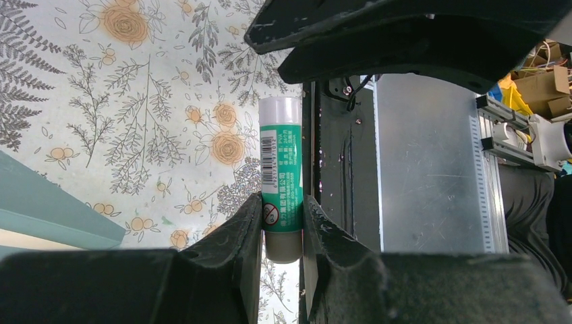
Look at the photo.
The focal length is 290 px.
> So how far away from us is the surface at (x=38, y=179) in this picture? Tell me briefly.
About 250 millimetres.
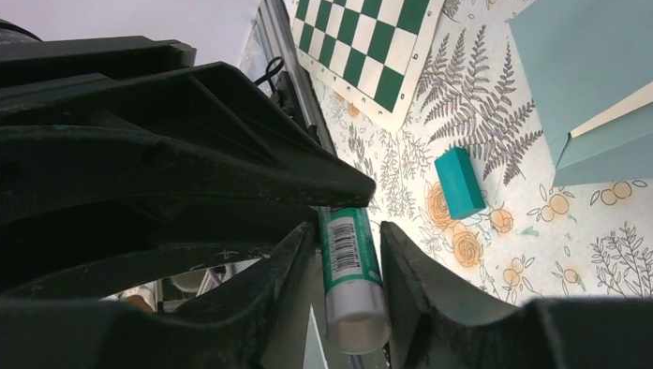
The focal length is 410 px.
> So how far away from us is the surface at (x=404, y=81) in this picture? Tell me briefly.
About 372 millimetres.
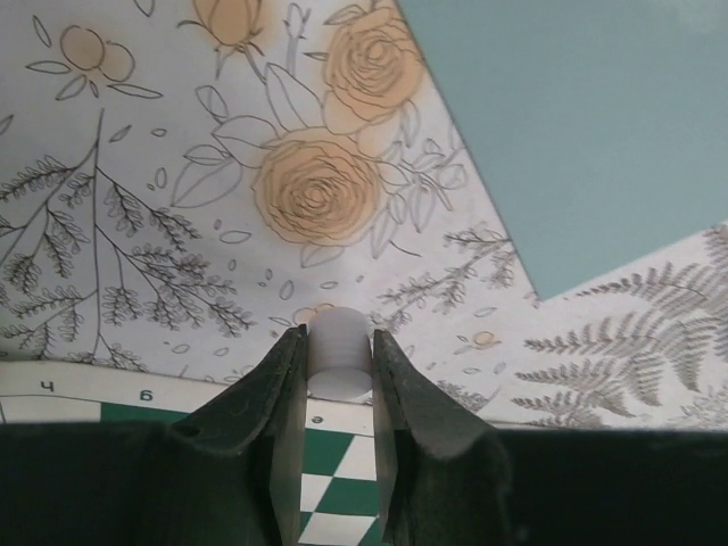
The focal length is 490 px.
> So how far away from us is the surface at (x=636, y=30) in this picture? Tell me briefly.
About 132 millimetres.
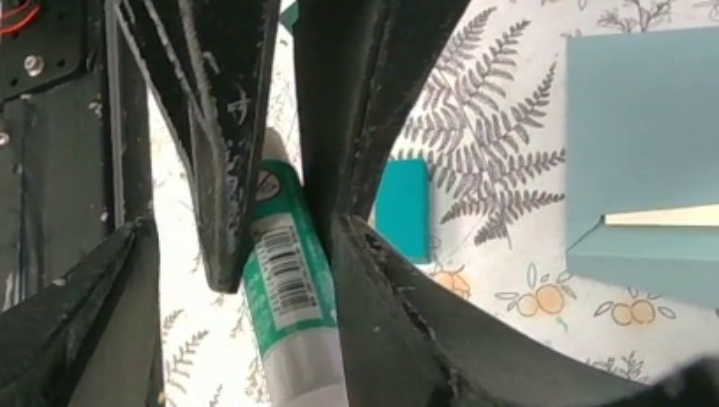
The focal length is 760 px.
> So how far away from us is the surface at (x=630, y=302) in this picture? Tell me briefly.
About 346 millimetres.
